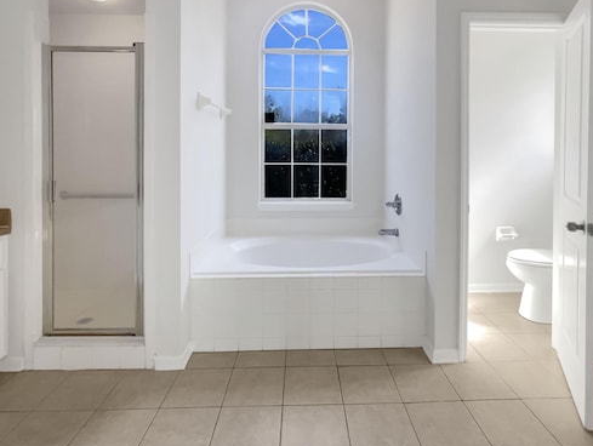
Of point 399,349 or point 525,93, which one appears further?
point 525,93

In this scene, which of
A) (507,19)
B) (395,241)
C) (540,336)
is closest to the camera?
(507,19)

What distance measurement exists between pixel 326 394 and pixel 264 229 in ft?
6.55

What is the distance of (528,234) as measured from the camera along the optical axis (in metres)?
3.85

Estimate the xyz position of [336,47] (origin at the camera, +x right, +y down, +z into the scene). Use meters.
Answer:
(0.37, -1.59, 3.98)

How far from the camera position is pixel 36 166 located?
245 cm

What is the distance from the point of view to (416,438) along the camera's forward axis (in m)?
1.78

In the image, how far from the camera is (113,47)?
8.16 feet

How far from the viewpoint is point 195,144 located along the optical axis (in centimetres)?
279

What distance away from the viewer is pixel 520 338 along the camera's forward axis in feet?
9.31

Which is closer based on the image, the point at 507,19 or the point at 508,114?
the point at 507,19

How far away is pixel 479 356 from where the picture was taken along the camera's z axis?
2564 millimetres

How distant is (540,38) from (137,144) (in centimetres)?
344

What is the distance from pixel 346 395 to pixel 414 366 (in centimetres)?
52

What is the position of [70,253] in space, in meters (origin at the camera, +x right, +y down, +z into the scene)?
(-1.38, 0.19, 2.76)

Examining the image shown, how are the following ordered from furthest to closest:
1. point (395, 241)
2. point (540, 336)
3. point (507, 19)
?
1. point (395, 241)
2. point (540, 336)
3. point (507, 19)

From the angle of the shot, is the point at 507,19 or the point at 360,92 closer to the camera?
the point at 507,19

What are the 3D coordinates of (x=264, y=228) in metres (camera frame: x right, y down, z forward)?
(-0.28, 0.05, 3.95)

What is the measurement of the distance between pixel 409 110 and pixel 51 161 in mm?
2255

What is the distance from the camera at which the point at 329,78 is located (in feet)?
13.2

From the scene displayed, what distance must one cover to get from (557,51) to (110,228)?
2844mm

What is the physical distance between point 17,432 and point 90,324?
2.56 ft

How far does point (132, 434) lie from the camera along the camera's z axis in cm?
185
